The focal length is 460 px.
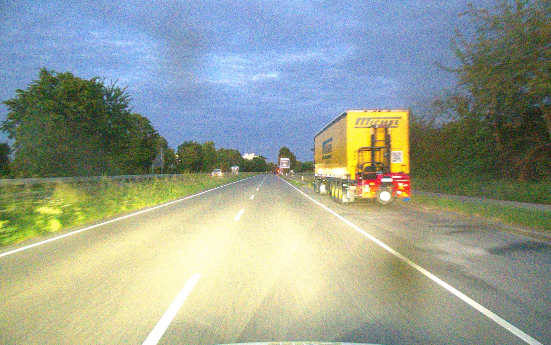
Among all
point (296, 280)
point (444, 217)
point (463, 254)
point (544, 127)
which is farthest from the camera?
point (544, 127)

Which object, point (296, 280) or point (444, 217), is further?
point (444, 217)

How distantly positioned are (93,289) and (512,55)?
20.0 m

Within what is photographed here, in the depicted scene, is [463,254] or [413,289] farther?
[463,254]

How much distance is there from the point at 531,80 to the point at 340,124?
8539 mm

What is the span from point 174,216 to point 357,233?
6.58 meters

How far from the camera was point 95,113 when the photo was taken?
4624cm

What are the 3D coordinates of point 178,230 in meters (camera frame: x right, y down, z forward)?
(-2.55, 1.46, 11.61)

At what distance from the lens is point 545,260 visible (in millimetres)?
8056

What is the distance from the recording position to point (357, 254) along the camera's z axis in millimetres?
8836

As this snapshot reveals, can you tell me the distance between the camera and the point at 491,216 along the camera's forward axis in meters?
13.5

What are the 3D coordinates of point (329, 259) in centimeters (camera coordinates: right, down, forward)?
(86, 150, 816)

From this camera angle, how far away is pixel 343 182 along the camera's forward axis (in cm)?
1933

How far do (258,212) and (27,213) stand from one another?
7.78 meters

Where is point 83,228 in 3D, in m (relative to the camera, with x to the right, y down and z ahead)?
(-5.03, 1.42, 11.87)

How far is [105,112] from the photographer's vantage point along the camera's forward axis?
47894 mm

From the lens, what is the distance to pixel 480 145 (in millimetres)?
30825

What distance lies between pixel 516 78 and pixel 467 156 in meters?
13.2

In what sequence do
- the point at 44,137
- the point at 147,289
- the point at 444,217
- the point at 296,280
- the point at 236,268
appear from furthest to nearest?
the point at 44,137
the point at 444,217
the point at 236,268
the point at 296,280
the point at 147,289

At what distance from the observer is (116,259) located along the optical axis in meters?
7.72

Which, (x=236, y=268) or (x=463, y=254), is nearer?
(x=236, y=268)

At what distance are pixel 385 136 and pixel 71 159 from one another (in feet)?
136

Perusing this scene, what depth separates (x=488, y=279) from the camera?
22.3 feet
